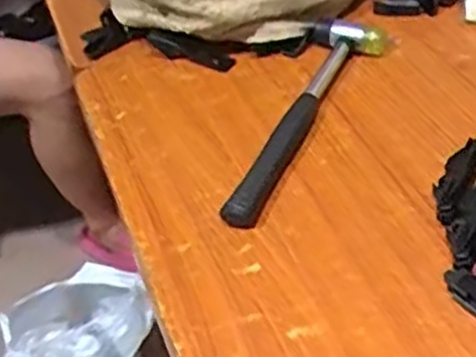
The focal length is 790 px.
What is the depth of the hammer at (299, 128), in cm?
59.6
